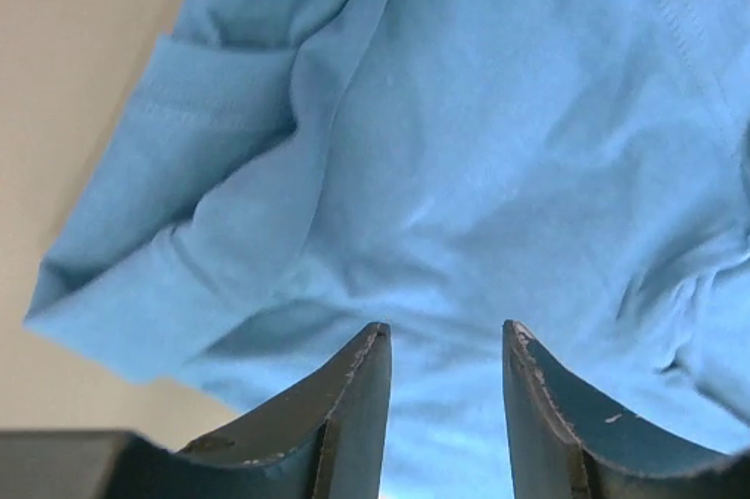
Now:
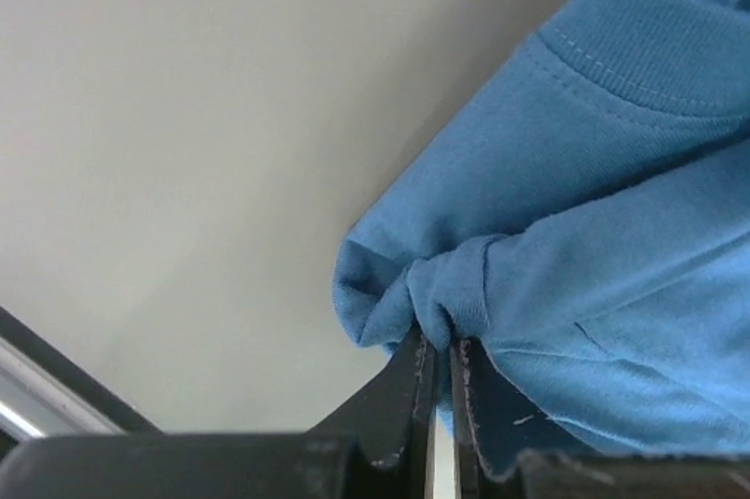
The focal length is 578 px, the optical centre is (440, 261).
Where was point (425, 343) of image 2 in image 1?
on the gripper
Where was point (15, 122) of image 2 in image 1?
out of view
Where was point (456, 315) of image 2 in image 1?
moved
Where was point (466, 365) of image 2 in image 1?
on the gripper
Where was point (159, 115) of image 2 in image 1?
out of view
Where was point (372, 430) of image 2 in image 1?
on the gripper
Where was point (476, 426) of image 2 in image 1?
on the gripper
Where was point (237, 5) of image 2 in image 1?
out of view
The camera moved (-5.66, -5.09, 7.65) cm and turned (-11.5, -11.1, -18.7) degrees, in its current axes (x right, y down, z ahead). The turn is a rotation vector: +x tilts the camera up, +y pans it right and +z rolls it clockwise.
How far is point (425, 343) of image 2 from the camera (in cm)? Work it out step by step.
In image 1: it moves with the camera, so can't triangulate
Depth by eye: about 12.4 cm
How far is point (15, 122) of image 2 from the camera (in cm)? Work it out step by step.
In image 1: out of view, so can't triangulate
Depth by eye: about 14.7 cm
